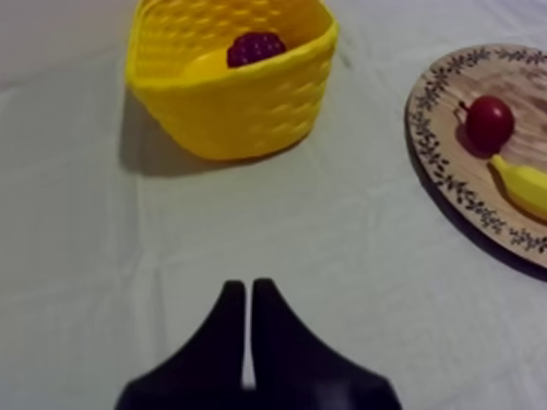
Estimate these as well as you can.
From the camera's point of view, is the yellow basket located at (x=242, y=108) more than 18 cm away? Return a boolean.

True

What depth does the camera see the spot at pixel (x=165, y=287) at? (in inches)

Approximately 13.2 in.

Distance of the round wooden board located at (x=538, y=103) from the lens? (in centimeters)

Approximately 40.7 cm.

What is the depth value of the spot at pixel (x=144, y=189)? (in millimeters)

Approximately 404 mm.

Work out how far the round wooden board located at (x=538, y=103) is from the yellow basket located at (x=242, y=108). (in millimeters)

Approximately 341 mm.

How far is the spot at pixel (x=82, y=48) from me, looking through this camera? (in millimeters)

Approximately 584 mm.

